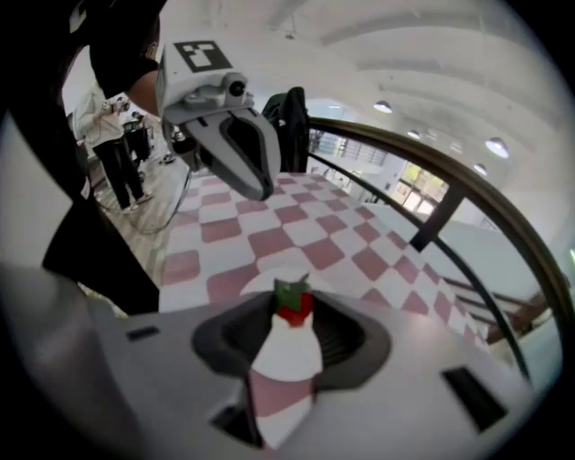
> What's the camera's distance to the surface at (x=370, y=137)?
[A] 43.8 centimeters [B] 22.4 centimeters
A
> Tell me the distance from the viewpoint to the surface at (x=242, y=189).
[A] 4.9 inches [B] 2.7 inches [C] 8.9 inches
A
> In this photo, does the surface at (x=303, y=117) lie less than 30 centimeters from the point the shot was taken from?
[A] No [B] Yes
A
